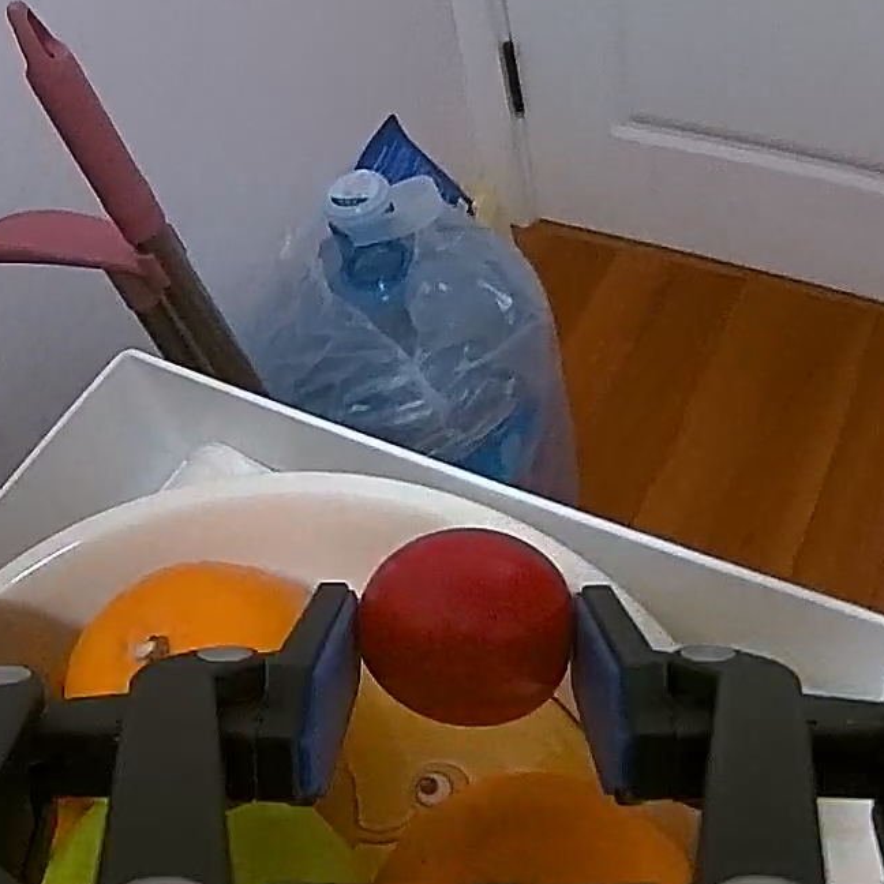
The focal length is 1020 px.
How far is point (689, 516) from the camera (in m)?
1.127
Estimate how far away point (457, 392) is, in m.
0.806
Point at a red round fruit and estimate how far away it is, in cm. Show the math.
Pixel: (461, 615)
Opposite edges: (466, 529), (466, 725)
Span in the image = 725 − 529 = 196 px
True span ≈ 2.7 cm
Depth = focal length × true span ÷ span in the image = 1020 × 2.7 ÷ 196 = 14.1 cm
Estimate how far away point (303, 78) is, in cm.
103.4
